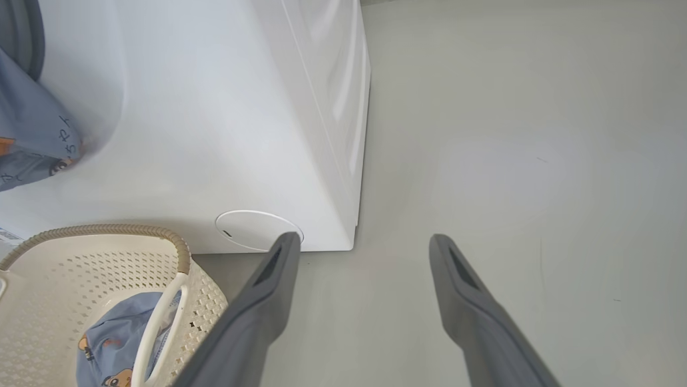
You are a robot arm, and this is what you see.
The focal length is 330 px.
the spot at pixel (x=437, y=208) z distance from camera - 0.464m
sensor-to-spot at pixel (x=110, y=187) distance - 0.361m
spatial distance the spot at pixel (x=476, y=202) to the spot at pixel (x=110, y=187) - 0.451m
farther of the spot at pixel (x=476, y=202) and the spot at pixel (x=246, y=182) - The spot at pixel (x=476, y=202)
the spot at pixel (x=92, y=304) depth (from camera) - 0.498m
